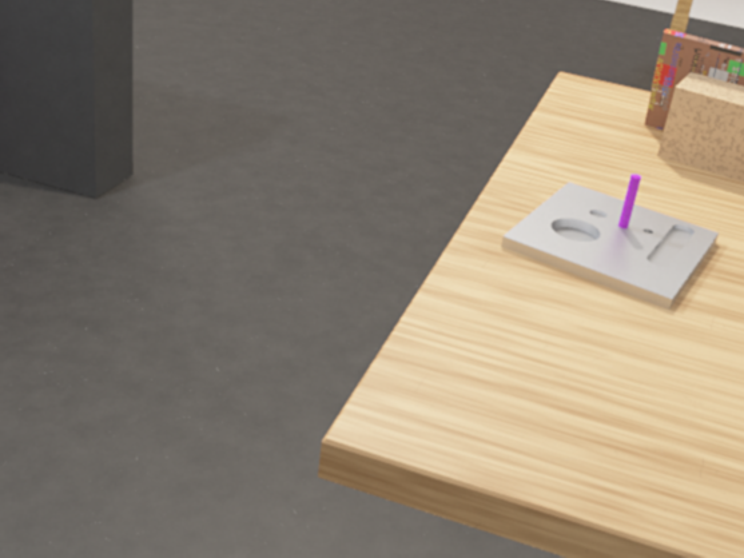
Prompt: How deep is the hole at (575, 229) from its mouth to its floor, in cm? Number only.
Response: 0.9

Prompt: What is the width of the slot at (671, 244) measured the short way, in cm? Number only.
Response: 1.9

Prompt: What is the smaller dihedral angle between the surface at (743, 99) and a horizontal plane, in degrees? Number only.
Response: 1

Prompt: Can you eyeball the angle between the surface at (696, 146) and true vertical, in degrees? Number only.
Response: 0

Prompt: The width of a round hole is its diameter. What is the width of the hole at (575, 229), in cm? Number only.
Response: 4.2

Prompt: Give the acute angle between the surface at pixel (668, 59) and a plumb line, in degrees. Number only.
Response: 11

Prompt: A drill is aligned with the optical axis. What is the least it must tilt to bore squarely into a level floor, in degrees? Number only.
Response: 60

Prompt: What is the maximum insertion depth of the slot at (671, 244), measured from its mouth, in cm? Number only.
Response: 0.5

